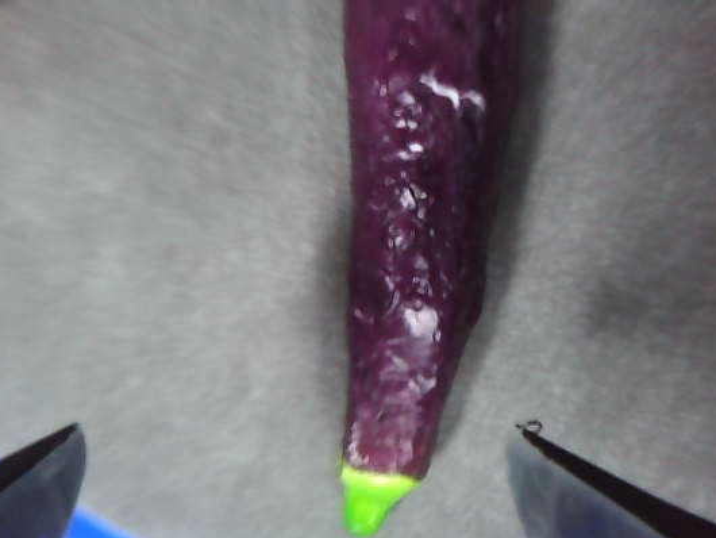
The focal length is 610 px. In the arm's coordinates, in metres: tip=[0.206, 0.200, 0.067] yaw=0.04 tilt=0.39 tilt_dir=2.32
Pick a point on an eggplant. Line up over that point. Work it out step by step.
Eggplant: pixel (431, 64)
Where the gripper would land: (349, 392)
Gap right in the image ≈ 0.025 m
Gap up in the image ≈ 0.083 m
Image right, in the arm's axes = (cos(yaw), sin(yaw)) = (cos(0.04), sin(0.04)) = (0.999, 0.040)
Image up, in the arm's axes = (-sin(yaw), cos(yaw)) = (-0.040, 0.999)
Move = gap right × image right + gap up × image up = 0.025 × (0.999, 0.040) + 0.083 × (-0.040, 0.999) = (0.022, 0.084) m
Goal = tip + move = (0.206, 0.200) + (0.022, 0.084) = (0.228, 0.284) m
Length of the move = √(0.022² + 0.084²) = 0.087 m
Lined up already (within 0.02 m)? 0.087 ≥ 0.02, so no
